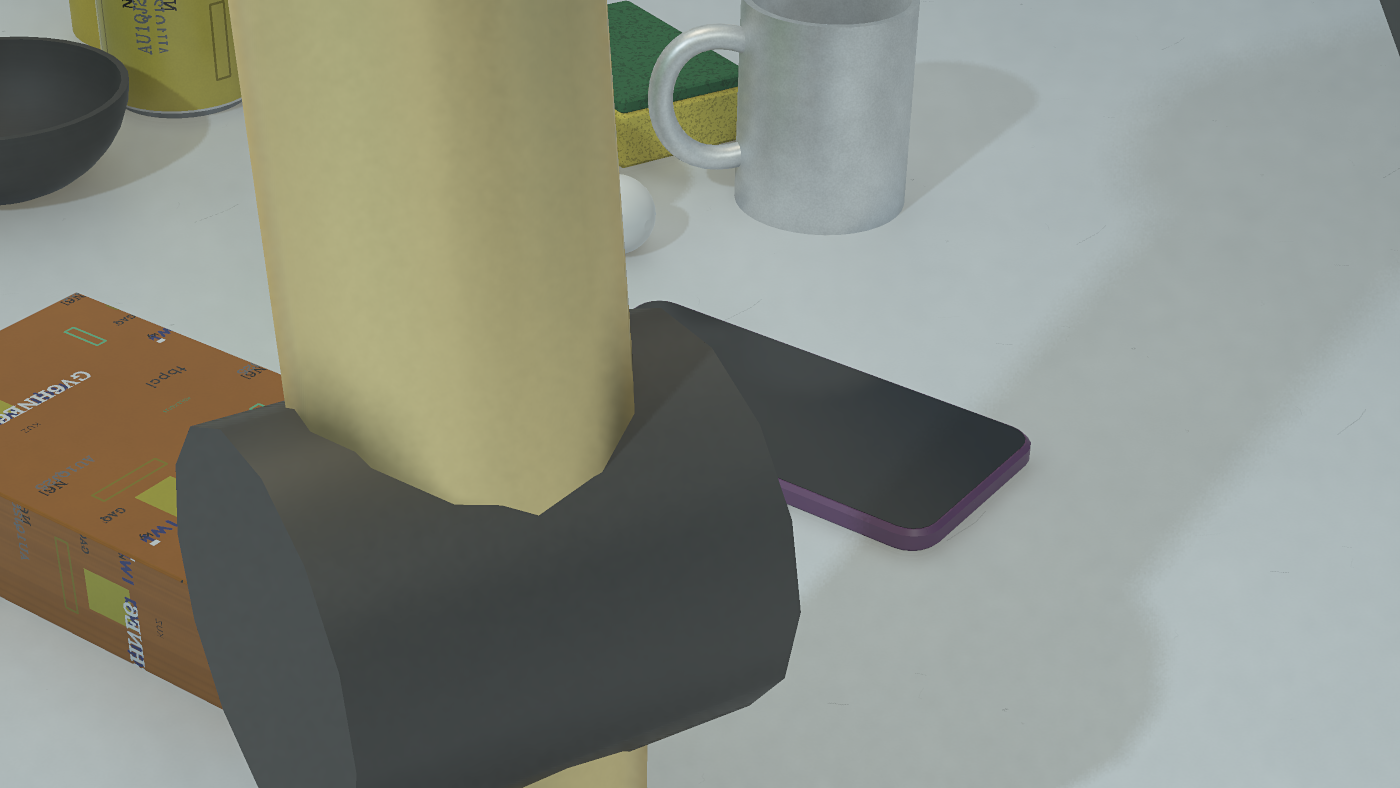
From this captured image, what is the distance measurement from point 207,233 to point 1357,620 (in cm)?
45.5

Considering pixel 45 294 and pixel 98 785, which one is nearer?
pixel 98 785

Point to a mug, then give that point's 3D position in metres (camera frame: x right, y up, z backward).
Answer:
[807,110], at (0.041, 0.108, -0.839)

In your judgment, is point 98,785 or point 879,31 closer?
point 98,785

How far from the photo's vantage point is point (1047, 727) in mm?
607

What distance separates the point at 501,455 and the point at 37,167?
50.4 centimetres

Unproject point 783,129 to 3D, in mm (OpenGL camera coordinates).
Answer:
(32, 102, -847)

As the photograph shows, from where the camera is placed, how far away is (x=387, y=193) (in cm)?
37.8

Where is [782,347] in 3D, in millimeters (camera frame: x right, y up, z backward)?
(29, 16, -770)

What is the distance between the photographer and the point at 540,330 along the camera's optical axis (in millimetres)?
394

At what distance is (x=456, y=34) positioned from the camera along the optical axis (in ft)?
1.21

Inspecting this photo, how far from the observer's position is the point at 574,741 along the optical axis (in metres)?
0.42

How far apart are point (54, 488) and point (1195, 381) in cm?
38.9

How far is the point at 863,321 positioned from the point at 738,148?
0.11 m

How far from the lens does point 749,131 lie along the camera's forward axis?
2.826 feet

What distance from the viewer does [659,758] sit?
592 millimetres

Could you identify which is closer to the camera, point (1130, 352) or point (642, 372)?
point (642, 372)

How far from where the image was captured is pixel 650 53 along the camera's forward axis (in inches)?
37.07
